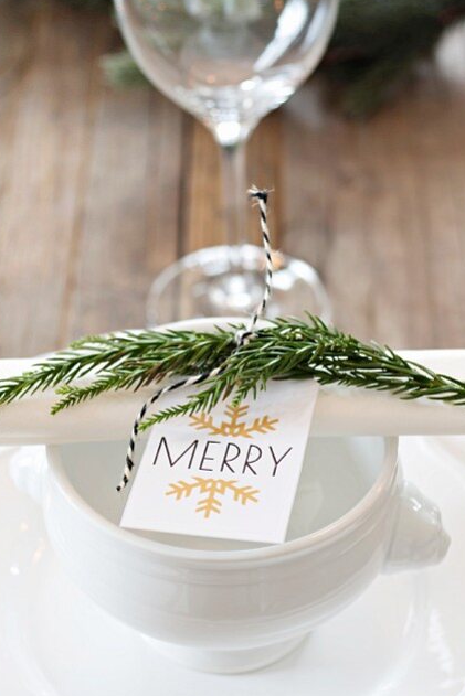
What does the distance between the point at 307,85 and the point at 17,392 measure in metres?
0.60

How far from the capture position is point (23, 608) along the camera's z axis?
0.57 metres

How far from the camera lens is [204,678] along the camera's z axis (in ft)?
1.78

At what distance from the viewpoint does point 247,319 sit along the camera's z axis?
546 millimetres

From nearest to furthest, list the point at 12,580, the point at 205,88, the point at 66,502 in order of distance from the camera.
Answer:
the point at 66,502
the point at 12,580
the point at 205,88

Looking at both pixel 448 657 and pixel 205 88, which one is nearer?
pixel 448 657

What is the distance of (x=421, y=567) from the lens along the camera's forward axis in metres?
0.54

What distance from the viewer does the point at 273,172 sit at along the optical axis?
951 mm

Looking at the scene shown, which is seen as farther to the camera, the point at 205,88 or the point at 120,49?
the point at 120,49

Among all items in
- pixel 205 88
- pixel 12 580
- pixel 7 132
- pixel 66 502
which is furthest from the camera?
pixel 7 132

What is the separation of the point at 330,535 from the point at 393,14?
2.07ft

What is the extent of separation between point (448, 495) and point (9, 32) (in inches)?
25.7

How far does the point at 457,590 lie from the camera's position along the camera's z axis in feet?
1.87

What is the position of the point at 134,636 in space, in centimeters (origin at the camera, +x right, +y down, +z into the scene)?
(-4, 13, 56)

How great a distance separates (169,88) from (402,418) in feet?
1.20

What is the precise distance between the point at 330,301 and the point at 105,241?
0.17 meters

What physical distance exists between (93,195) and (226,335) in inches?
17.3

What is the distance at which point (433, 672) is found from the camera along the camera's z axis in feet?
1.75

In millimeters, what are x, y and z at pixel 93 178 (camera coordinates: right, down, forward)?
(-102, -125, 951)

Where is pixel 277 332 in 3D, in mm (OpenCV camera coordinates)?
(18, -6, 521)

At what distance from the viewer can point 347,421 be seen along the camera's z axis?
496 mm

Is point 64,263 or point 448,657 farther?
point 64,263

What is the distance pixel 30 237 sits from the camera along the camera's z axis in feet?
2.95
